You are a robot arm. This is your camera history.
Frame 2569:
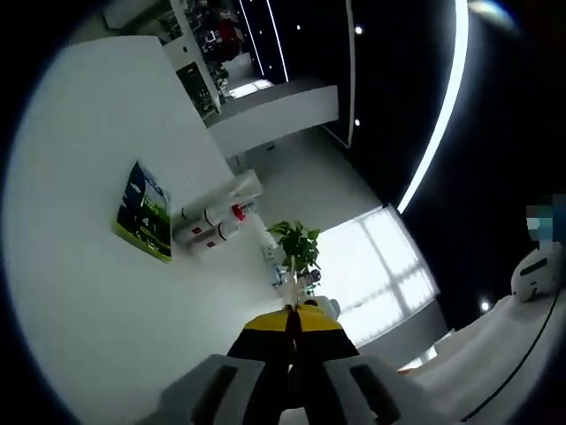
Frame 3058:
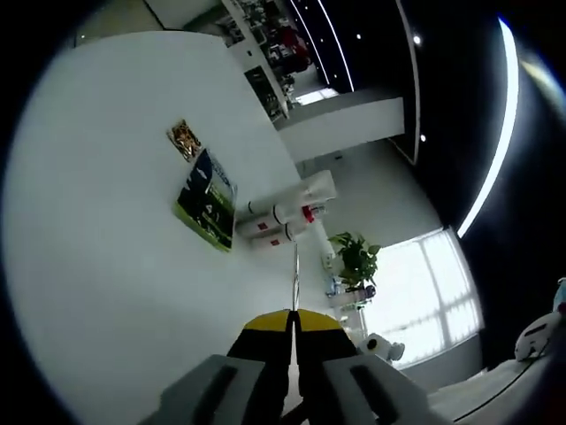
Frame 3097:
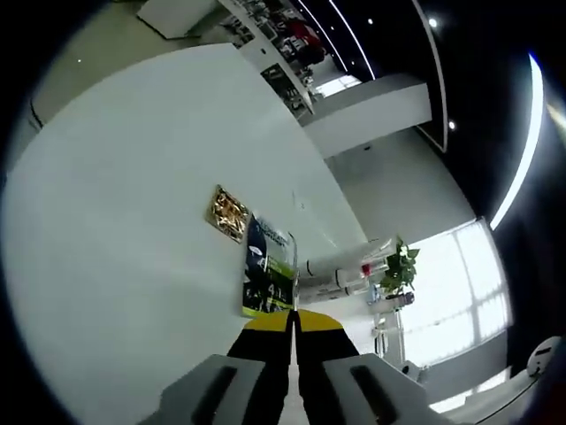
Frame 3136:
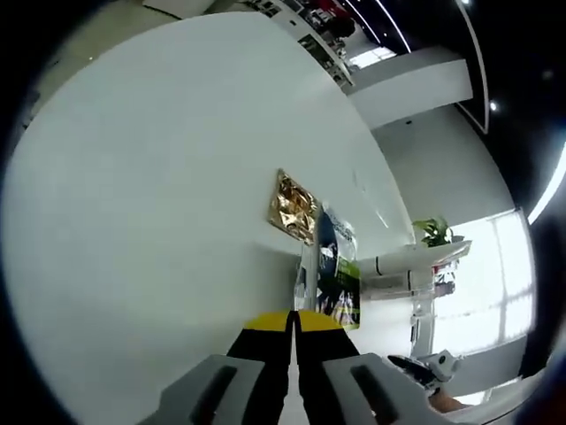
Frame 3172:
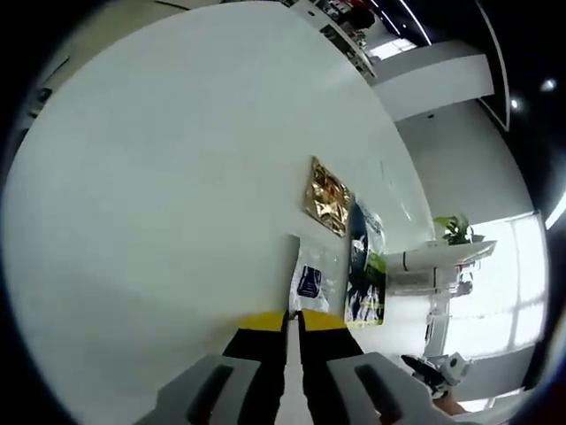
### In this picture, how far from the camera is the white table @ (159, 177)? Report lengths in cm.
8 centimetres.

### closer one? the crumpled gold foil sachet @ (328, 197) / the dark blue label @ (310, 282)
The dark blue label.

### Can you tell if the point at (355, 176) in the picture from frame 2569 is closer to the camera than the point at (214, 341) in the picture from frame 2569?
No.

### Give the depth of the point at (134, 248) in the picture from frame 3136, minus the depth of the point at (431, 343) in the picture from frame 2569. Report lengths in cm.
-176 centimetres.

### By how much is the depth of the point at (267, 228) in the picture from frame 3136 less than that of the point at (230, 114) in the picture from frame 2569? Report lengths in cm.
208 centimetres.

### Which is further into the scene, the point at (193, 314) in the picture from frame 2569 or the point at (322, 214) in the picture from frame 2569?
The point at (322, 214) in the picture from frame 2569.

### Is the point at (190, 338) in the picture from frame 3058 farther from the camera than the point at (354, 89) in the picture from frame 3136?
No.

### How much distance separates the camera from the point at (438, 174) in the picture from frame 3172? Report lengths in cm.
204 centimetres.

